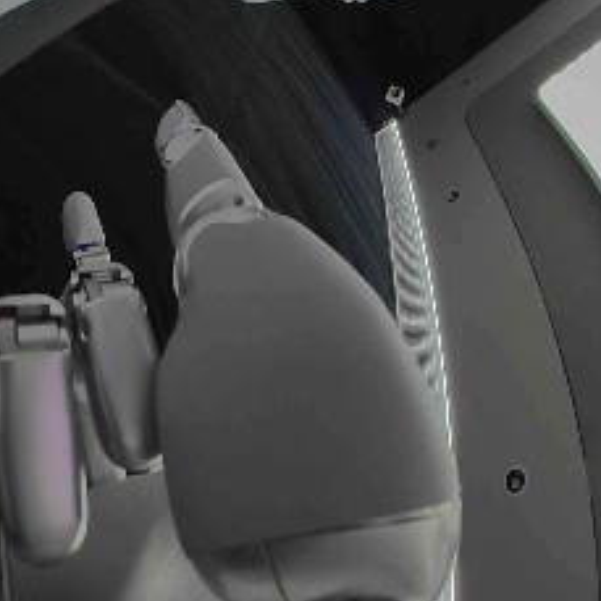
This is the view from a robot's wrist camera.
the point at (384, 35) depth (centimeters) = 239
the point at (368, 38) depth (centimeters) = 239
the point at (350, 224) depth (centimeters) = 180
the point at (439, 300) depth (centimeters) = 208
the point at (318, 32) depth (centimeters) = 228
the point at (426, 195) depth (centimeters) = 244
